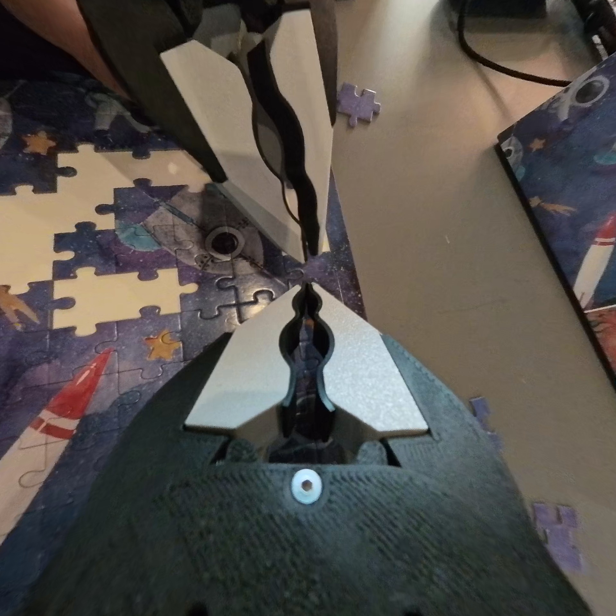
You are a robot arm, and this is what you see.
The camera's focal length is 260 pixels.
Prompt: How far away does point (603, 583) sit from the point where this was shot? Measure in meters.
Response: It's roughly 0.144 meters from the lens.

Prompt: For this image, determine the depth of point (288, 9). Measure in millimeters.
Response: About 99 millimeters.

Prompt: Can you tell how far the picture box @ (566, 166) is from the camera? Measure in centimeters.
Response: The depth is 18.0 centimeters.

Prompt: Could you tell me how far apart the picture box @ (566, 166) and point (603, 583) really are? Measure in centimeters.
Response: Estimated: 25.5 centimeters.

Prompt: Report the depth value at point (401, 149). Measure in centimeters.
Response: Maybe 19.7 centimeters.

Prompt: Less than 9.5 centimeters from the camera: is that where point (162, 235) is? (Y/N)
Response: N

